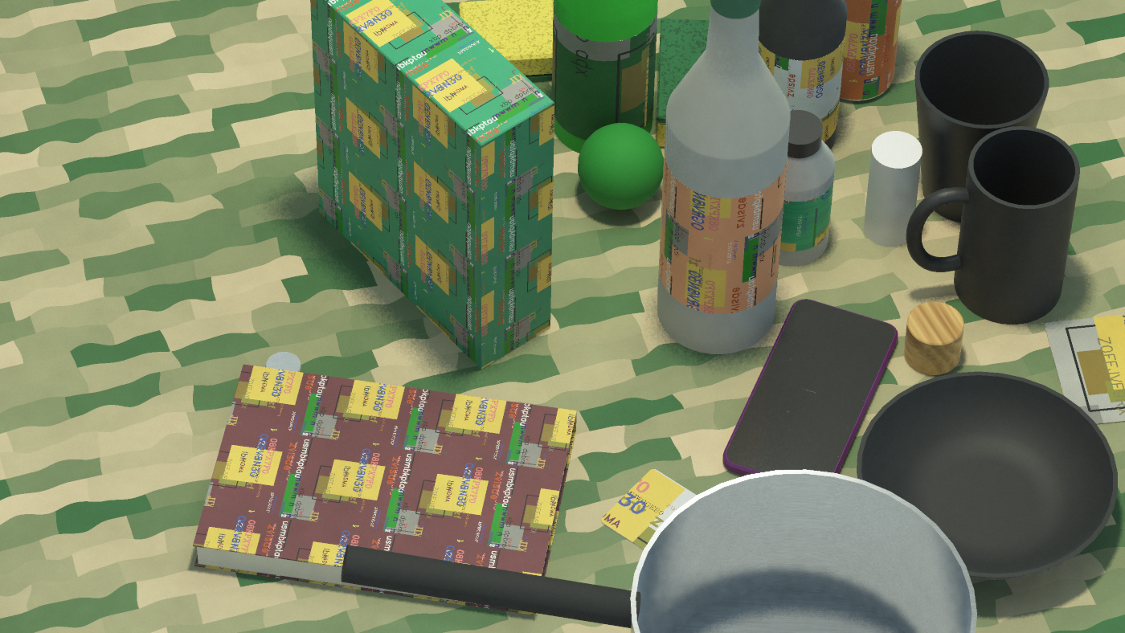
What depth does the camera see the cylinder seen at (892, 187) at? Report lengths in meters.
Answer:
The z-distance from the camera to the cylinder seen at (892, 187) is 2.80 meters.
Give the depth of the bowl seen at (995, 469) relative to the camera. Report lengths in meters.
Answer:
The estimated depth of the bowl seen at (995, 469) from the camera is 2.72 meters.
Find the distance between point (590, 157) and the camera. Report lengths in meters.
Answer:
The distance from the camera to point (590, 157) is 2.83 meters.
What's the distance from my viewpoint to the coin seen at (284, 361)? Report lengths in meters.
Answer:
From the lens, the coin seen at (284, 361) is about 2.77 meters away.
How far does the cylinder seen at (892, 187) sit from the bowl seen at (995, 469)? Report lengths in meters.
Answer:
Going straight from the bowl seen at (995, 469) to the cylinder seen at (892, 187) covers 0.20 meters.
Give the 3D distance separating the coin seen at (284, 361) and point (618, 81). Report lengths in meters.
Answer:
The coin seen at (284, 361) and point (618, 81) are 0.29 meters apart.
If I drew a straight line from point (590, 157) to point (588, 41), how long would it be? Report lengths in meters.
Answer:
A straight line from point (590, 157) to point (588, 41) would be 0.08 meters long.
